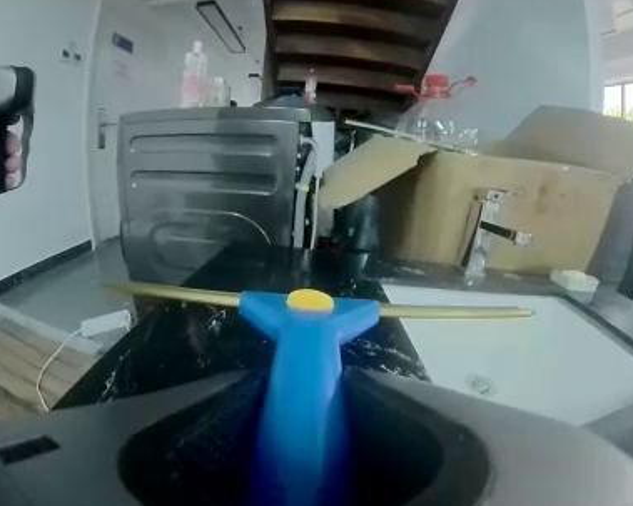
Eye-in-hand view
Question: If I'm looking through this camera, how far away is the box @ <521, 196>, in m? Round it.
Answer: 0.45 meters

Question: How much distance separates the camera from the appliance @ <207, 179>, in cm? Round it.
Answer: 58 centimeters

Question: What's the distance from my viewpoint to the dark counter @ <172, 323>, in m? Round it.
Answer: 0.23 meters

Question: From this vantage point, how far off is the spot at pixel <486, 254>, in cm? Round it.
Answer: 45 centimeters

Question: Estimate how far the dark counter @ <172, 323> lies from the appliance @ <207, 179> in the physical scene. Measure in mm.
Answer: 447 millimeters

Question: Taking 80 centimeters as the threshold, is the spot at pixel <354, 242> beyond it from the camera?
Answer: yes

